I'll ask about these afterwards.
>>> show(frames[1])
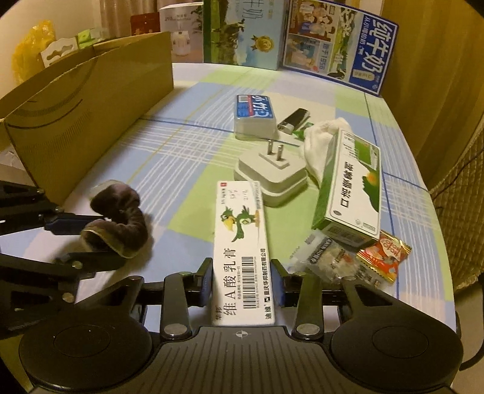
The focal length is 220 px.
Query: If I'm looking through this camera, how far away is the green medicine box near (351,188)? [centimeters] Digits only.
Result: 18.4
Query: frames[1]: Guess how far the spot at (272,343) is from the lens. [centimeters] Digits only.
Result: 5.2
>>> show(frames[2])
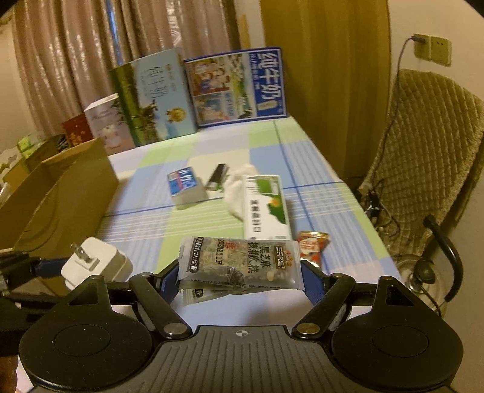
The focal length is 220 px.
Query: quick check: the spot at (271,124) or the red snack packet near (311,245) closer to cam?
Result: red snack packet near (311,245)
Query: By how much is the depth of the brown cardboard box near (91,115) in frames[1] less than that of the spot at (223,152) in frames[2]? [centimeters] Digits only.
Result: 31.0
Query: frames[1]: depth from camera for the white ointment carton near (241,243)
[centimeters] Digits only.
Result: 14.7
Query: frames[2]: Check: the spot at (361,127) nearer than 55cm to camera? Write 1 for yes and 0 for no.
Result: 0
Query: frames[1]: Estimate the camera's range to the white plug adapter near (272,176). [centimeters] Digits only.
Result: 21.3
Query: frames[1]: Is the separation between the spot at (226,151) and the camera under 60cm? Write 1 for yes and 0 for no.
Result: 1
